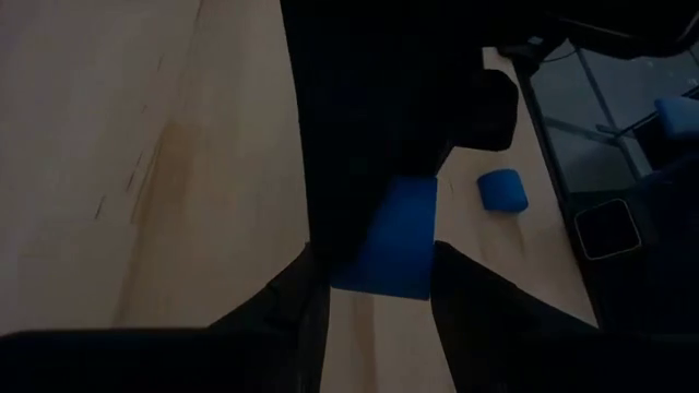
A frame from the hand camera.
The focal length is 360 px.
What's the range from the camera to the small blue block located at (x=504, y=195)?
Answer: Approximately 27.9 cm.
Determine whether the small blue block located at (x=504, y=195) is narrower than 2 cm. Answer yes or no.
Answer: No.
